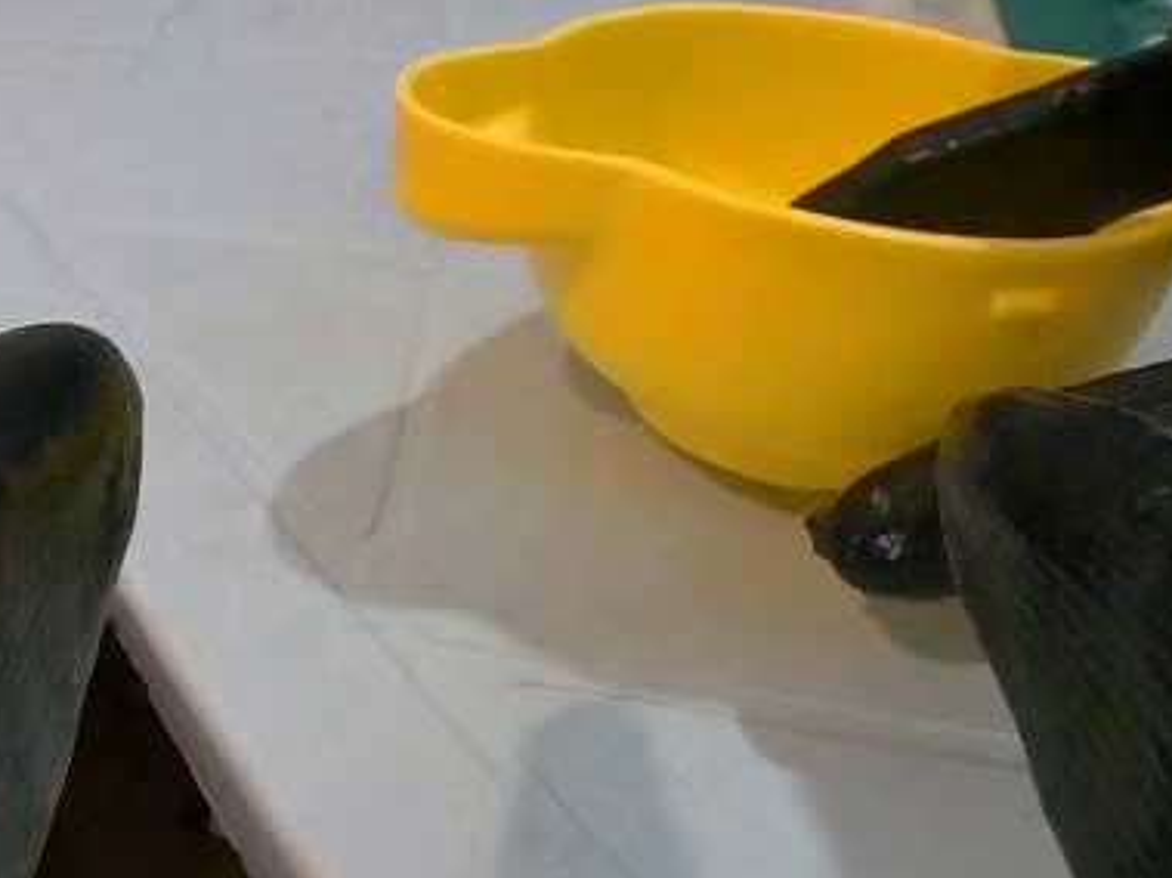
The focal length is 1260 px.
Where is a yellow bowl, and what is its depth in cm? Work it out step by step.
Pixel: (793, 344)
Edge pixels: (396, 165), (1148, 316)
Size in the image = sqrt((1148 - 396)^2 + (316 - 165)^2) = 767 px
Actual size: about 10.7 cm
Distance = focal length * actual size / size in the image = 1260 * 10.7 / 767 = 17.6 cm
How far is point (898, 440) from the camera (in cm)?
17.6
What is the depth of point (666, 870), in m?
0.150
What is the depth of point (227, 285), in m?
0.270
